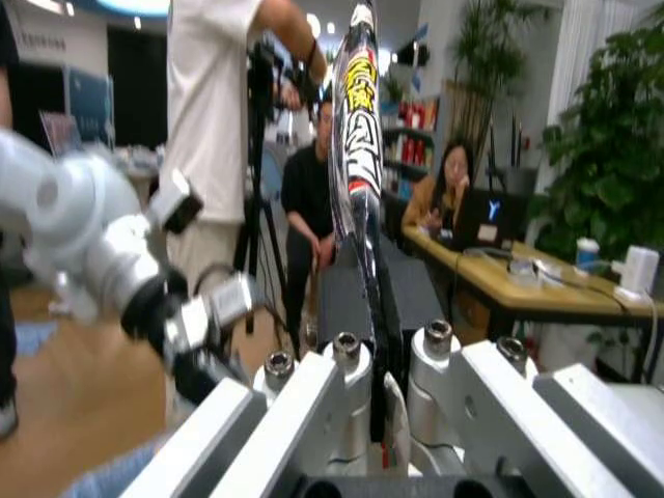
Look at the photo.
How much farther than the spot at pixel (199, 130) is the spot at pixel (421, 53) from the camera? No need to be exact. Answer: Compared with the spot at pixel (199, 130), the spot at pixel (421, 53) is farther from the lens by 3.3 m.
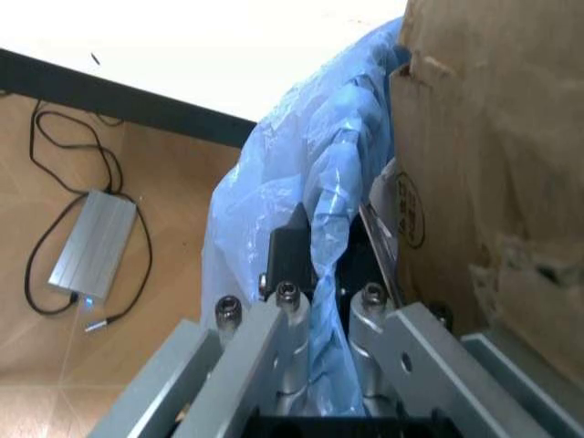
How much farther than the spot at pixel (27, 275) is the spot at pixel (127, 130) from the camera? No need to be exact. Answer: Compared with the spot at pixel (27, 275), the spot at pixel (127, 130) is farther from the lens by 0.3 m.
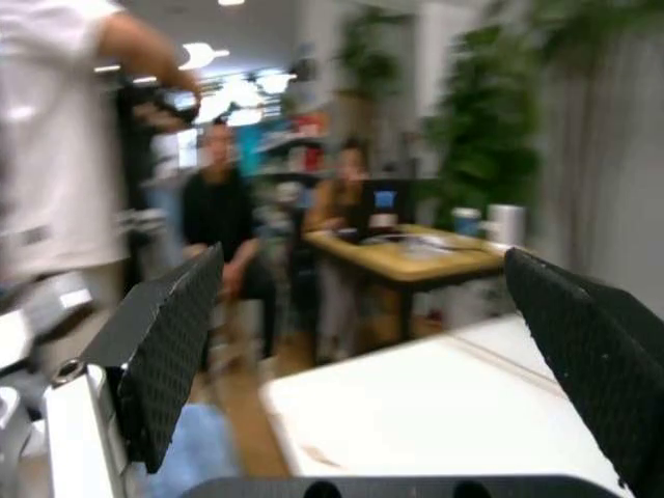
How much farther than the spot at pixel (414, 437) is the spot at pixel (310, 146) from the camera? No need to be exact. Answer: Compared with the spot at pixel (414, 437), the spot at pixel (310, 146) is farther from the lens by 2.5 m.
